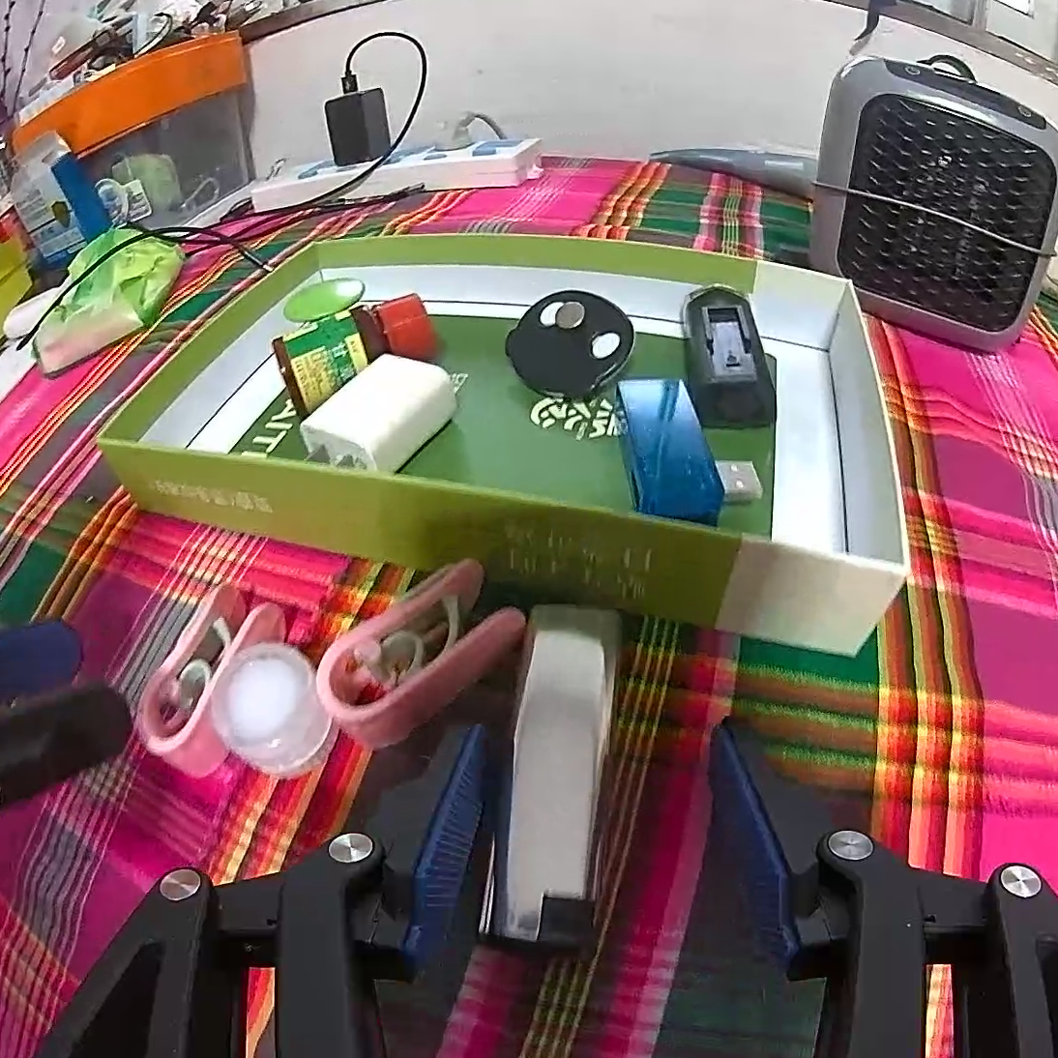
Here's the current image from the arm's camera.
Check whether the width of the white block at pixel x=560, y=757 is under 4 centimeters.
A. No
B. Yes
B.
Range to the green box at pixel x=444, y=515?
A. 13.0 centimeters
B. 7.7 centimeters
A.
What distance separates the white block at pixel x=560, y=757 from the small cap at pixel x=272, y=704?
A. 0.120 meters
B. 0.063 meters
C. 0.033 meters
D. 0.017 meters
B.
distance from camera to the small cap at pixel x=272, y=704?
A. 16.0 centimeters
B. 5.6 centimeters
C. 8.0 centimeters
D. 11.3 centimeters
D.
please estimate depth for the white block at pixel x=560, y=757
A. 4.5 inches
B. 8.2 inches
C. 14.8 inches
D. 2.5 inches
A.
